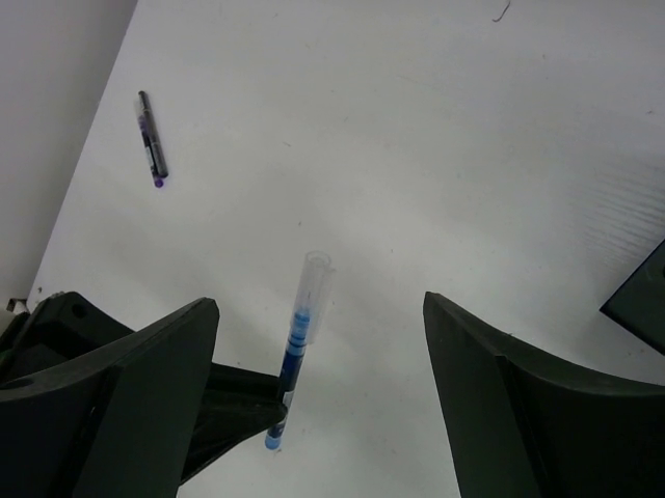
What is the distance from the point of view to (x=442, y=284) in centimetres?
29.2

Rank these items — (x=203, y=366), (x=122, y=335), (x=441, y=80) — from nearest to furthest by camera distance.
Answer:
(x=203, y=366)
(x=122, y=335)
(x=441, y=80)

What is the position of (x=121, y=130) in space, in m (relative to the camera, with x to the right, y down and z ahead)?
(-0.297, -0.170, 0.567)

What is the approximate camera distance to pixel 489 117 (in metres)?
0.29

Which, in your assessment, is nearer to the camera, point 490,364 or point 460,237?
point 490,364

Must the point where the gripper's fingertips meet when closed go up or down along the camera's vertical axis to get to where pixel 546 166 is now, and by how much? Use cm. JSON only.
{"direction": "up", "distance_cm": 7.4}

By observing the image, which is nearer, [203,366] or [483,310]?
[203,366]

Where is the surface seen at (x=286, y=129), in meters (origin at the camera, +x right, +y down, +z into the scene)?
(-0.046, -0.118, 0.393)

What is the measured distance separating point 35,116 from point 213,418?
0.63 m

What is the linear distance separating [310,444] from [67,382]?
29.8 centimetres

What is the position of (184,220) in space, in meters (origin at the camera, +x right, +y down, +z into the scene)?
(-0.170, -0.036, 0.464)

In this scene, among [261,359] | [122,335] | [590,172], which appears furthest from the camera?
[261,359]

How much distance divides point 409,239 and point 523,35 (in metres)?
0.16

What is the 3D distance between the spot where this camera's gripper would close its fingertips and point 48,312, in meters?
0.13

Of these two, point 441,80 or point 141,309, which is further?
point 141,309

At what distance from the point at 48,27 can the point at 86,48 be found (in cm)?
5.2

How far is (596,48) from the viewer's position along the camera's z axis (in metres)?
0.26

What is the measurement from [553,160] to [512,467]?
23.6 centimetres

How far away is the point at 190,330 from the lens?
121mm

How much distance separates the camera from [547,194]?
261 mm

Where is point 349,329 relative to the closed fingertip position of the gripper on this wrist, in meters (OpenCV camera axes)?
(0.017, 0.043, 0.181)

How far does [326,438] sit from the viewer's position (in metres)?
0.33

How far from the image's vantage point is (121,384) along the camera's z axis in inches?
3.23

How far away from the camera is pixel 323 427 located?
0.33 metres

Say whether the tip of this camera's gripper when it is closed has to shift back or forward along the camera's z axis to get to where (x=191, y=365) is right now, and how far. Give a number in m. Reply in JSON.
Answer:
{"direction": "back", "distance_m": 0.028}

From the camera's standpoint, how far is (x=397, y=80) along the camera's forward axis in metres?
0.33

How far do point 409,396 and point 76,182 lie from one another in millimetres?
597
